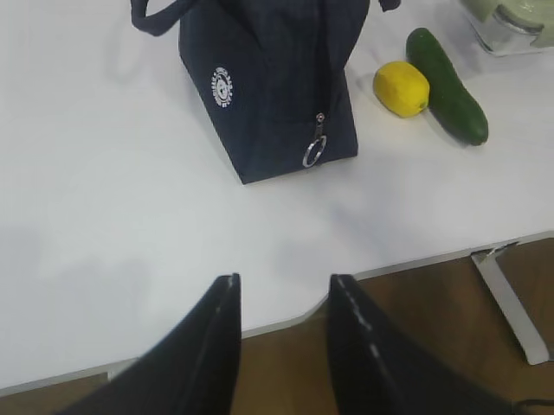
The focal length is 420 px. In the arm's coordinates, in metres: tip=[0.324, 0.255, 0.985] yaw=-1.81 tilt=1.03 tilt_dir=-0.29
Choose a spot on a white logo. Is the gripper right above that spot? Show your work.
White logo: pixel (222, 86)
Going straight down, the gripper lands: below the image
Gap right in the image ~ -0.042 m
Gap up in the image ~ 0.246 m
Image right, in the arm's axes = (cos(yaw), sin(yaw)) = (cos(-1.81), sin(-1.81)) = (-0.237, -0.972)
Image up, in the arm's axes = (-sin(yaw), cos(yaw)) = (0.972, -0.237)
Move = gap right * image right + gap up * image up = -0.042 * (-0.237, -0.972) + 0.246 * (0.972, -0.237) = (0.249, -0.017) m
Goal = tip + move = (0.324, 0.255) + (0.249, -0.017) = (0.573, 0.238) m
Length of the move = sqrt(0.249**2 + (-0.017)**2) = 0.250 m
Lined up (within 0.02 m)? 0.250 >= 0.02, so no
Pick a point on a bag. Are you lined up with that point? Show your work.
Bag: pixel (264, 60)
Going straight down, the gripper lands: below the image
Gap right in the image ~ -0.008 m
Gap up in the image ~ 0.213 m
Image right, in the arm's axes = (cos(yaw), sin(yaw)) = (cos(-1.81), sin(-1.81)) = (-0.237, -0.972)
Image up, in the arm's axes = (-sin(yaw), cos(yaw)) = (0.972, -0.237)
Move = gap right * image right + gap up * image up = -0.008 * (-0.237, -0.972) + 0.213 * (0.972, -0.237) = (0.209, -0.043) m
Goal = tip + move = (0.324, 0.255) + (0.209, -0.043) = (0.533, 0.212) m
Length of the move = sqrt(0.209**2 + (-0.043)**2) = 0.213 m
Lined up (within 0.02 m)? 0.213 >= 0.02, so no
